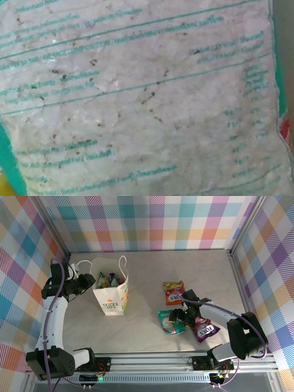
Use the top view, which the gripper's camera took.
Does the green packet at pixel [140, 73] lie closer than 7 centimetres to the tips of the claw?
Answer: Yes.
